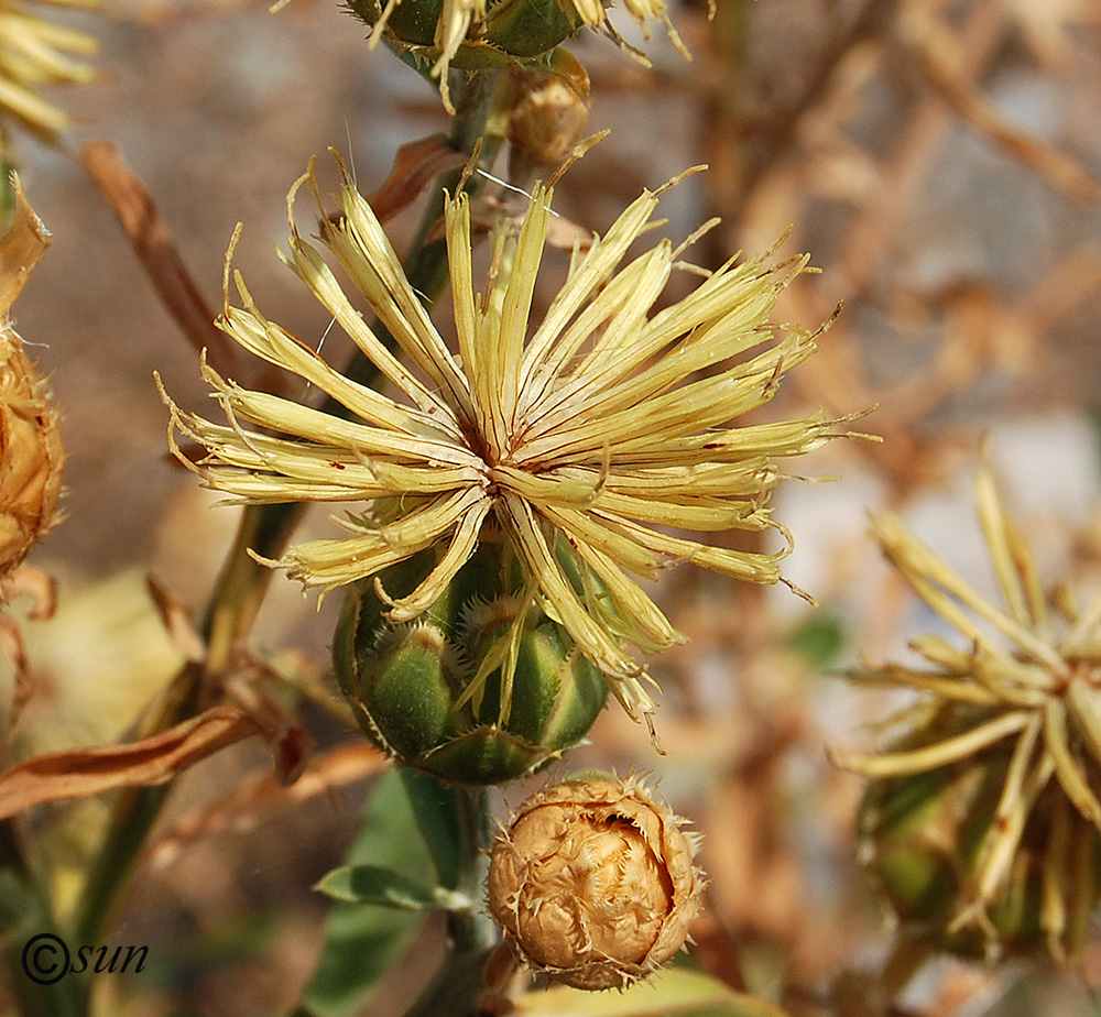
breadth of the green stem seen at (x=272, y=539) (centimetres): 0.3
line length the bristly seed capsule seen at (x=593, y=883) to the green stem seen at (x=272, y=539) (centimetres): 2.8
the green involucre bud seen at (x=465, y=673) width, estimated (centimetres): 1.3
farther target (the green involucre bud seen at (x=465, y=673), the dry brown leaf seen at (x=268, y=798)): dry brown leaf
